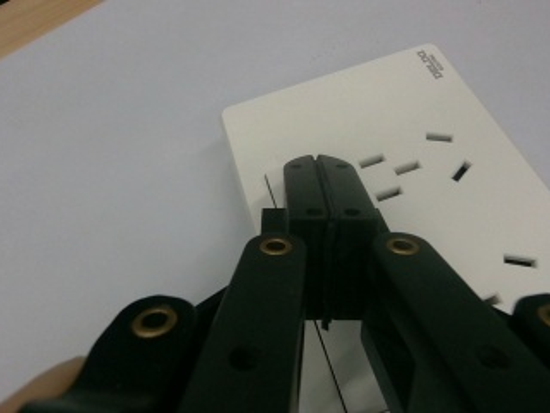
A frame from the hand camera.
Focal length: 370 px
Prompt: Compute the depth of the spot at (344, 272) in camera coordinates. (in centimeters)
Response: Close to 8.6 centimeters.

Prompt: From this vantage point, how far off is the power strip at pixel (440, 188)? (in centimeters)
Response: Its depth is about 11.5 centimeters.

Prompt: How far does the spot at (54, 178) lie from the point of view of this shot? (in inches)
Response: Maybe 6.9 inches.

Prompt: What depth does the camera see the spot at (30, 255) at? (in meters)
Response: The spot at (30, 255) sits about 0.158 meters away.

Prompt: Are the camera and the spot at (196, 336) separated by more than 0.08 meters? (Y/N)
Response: N.

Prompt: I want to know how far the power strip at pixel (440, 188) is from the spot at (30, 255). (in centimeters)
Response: approx 16.2 centimeters

